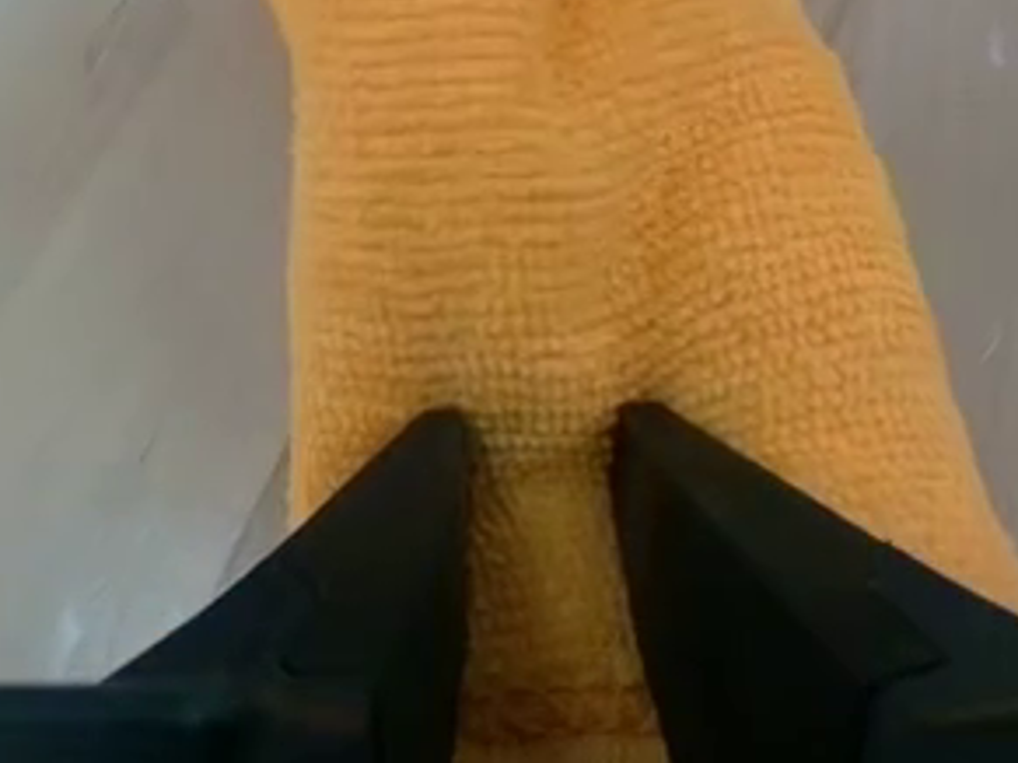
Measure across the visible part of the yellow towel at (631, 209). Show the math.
Physical size ≈ 5.8 cm
Edges: (296, 329), (859, 128)
Size in the image = √((859 − 296)² + (329 − 128)²) = 598 px
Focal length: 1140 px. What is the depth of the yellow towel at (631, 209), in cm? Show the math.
Depth = focal length × physical size / size in the image = 1140 × 5.8 / 598 = 11.1 cm
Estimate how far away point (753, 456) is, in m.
0.100
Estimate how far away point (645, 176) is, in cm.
10.6
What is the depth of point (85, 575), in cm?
12.0
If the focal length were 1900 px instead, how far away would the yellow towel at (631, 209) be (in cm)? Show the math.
Depth = focal length × physical size / size in the image = 1900 × 5.8 / 598 = 18.4 cm
